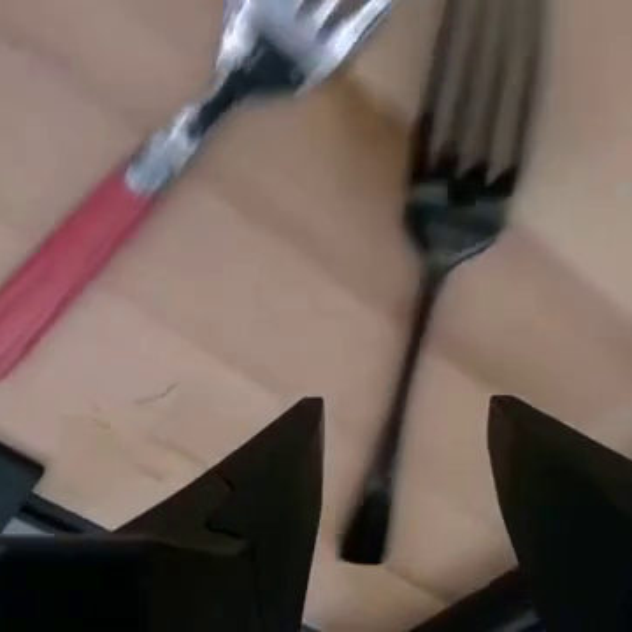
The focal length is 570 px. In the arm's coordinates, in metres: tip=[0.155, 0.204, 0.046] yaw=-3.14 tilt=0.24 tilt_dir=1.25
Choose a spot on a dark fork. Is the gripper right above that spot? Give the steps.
Dark fork: at (429, 264)
Spot straight below the gripper: (413, 280)
Offset right in the image ≈ 0.004 m
Offset up in the image ≈ 0.006 m
Image right, in the arm's axes = (cos(yaw), sin(yaw)) = (cos(-3.14), sin(-3.14)) = (-1.000, -0.002)
Image up, in the arm's axes = (-sin(yaw), cos(yaw)) = (0.002, -1.000)
Move = offset right · image right + offset up · image up = 0.004 · (-1.000, -0.002) + 0.006 · (0.002, -1.000) = (-0.004, -0.006) m
Target = tip + move = (0.155, 0.204) + (-0.004, -0.006) = (0.151, 0.198) m
Distance to move = √((-0.004)² + (-0.006)²) = 0.007 m
Lined up (within 0.02 m)? 0.007 < 0.02, so yes
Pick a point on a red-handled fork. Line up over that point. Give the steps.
Red-handled fork: at (127, 209)
Spot straight below the gripper: (413, 280)
Offset right in the image ≈ -0.075 m
Offset up in the image ≈ 0.018 m
Image right, in the arm's axes = (cos(yaw), sin(yaw)) = (cos(-3.14), sin(-3.14)) = (-1.000, -0.002)
Image up, in the arm's axes = (-sin(yaw), cos(yaw)) = (0.002, -1.000)
Move = offset right · image right + offset up · image up = -0.075 · (-1.000, -0.002) + 0.018 · (0.002, -1.000) = (0.075, -0.018) m
Target = tip + move = (0.155, 0.204) + (0.075, -0.018) = (0.230, 0.186) m
Distance to move = √(0.075² + (-0.018)²) = 0.077 m
Lined up before moving (within 0.02 m)? 0.077 ≥ 0.02, so no
